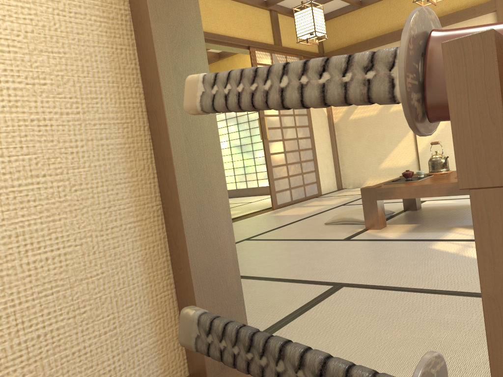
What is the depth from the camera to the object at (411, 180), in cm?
380.7
